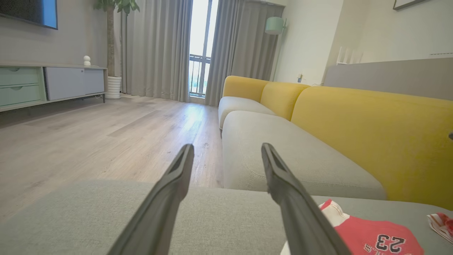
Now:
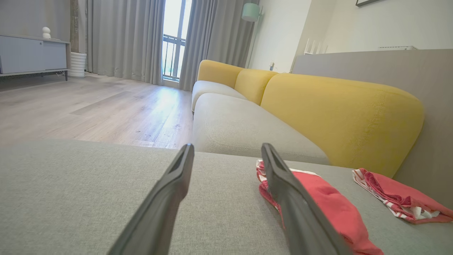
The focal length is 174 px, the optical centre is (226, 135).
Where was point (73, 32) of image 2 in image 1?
[110, 58]
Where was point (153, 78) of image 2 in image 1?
[180, 96]
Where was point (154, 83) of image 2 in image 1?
[181, 101]
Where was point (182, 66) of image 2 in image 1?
[207, 82]
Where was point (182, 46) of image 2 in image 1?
[207, 64]
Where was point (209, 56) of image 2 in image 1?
[233, 71]
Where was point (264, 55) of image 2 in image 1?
[290, 67]
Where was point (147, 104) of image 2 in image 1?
[176, 122]
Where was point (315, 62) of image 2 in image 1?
[351, 73]
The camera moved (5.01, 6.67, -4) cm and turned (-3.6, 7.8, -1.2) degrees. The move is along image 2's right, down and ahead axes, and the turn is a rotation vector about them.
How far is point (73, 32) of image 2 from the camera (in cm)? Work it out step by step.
Same point in image 1: (110, 58)
Lens distortion: too large to triangulate
Depth by eye: about 241.0 cm
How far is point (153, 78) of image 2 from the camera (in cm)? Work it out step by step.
Same point in image 1: (180, 96)
Lens distortion: small
With the camera's turn undone = (180, 96) rotated by (3.6, -7.8, 1.2) degrees = (154, 81)
Shift in y = 81 - 78 = 3 px, too small to triangulate
Depth by eye: about 340.0 cm
